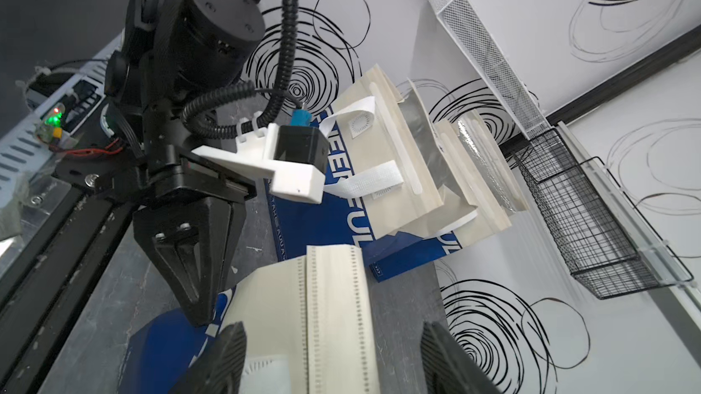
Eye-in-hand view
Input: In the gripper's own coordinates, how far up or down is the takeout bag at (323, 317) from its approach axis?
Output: down 1.3 inches
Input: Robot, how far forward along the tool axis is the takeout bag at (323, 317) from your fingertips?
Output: 1.3 inches
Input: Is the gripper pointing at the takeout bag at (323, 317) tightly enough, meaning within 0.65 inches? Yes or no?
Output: no
